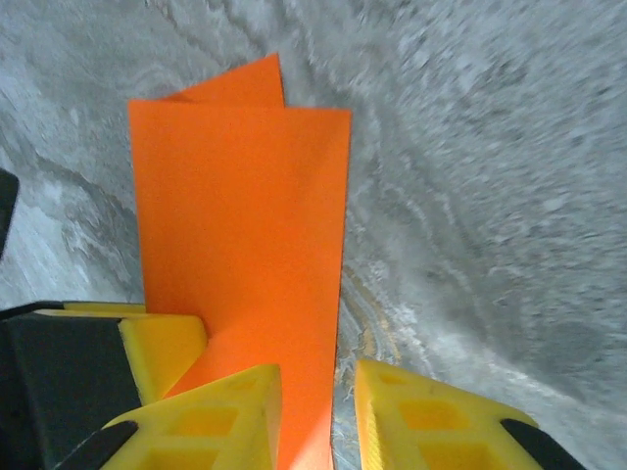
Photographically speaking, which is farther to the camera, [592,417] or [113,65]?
[113,65]

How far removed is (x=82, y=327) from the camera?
5.20 inches

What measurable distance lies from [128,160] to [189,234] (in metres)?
0.06

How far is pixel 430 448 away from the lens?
0.06 metres

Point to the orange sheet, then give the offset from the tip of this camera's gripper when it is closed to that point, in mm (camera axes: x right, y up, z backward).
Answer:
(245, 214), offset (-27, 43, -51)

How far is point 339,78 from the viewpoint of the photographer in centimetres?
10.8

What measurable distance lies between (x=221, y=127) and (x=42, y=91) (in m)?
0.18

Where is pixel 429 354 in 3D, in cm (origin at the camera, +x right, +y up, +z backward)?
(3.3, -3.5, -11.0)

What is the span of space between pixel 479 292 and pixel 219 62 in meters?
0.12

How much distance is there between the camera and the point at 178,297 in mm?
173

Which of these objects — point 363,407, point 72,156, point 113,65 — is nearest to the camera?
point 363,407

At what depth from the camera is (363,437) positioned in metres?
0.08

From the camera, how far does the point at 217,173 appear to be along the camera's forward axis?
149mm

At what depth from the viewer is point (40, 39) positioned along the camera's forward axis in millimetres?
229

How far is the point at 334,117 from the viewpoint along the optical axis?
0.11 metres

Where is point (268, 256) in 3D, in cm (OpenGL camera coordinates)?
(-1.7, -0.8, -14.2)

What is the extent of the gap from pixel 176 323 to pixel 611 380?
14.1cm

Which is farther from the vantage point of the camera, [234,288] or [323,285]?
[234,288]
